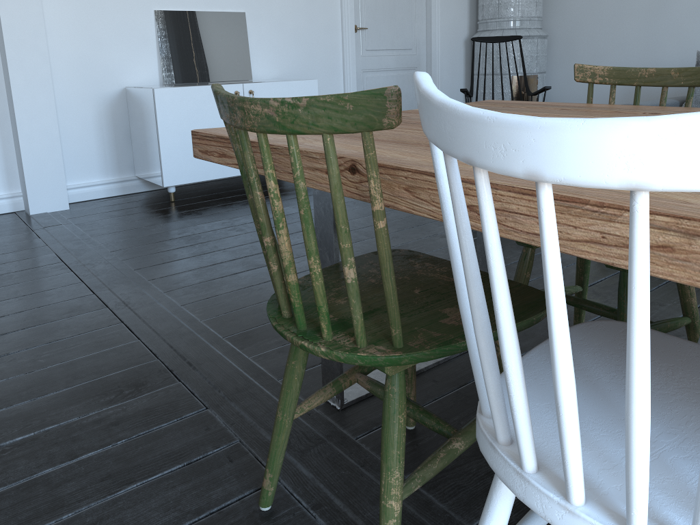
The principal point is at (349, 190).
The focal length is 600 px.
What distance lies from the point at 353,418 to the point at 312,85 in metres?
3.16

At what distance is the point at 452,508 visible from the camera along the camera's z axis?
1.17 meters

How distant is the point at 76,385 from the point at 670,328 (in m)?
1.55

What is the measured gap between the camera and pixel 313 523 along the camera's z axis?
1.14m

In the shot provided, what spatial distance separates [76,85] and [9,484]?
3106 mm

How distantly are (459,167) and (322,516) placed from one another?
2.57 ft

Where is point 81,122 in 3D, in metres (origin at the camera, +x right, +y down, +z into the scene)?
(-1.76, -0.45, 3.95)

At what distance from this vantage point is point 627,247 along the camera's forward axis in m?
0.56

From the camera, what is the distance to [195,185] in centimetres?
441

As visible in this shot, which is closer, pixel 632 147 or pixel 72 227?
pixel 632 147

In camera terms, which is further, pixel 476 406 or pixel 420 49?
pixel 420 49

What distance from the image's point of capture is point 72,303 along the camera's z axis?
7.43 ft

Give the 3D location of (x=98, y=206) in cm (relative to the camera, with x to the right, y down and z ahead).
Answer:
(-160, 10, 384)

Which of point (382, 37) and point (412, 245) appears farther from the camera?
point (382, 37)

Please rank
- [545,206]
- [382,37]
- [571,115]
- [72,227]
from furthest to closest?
1. [382,37]
2. [72,227]
3. [571,115]
4. [545,206]

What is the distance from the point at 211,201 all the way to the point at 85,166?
35.7 inches

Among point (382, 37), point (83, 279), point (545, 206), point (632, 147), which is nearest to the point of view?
point (632, 147)

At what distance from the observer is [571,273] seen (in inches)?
94.2

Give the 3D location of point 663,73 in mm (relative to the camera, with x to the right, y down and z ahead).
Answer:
(813, -304, 1561)

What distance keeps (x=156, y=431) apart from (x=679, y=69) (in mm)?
1580

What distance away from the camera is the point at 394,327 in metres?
0.87

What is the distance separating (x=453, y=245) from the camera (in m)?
0.67

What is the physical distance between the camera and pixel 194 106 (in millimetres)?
3821
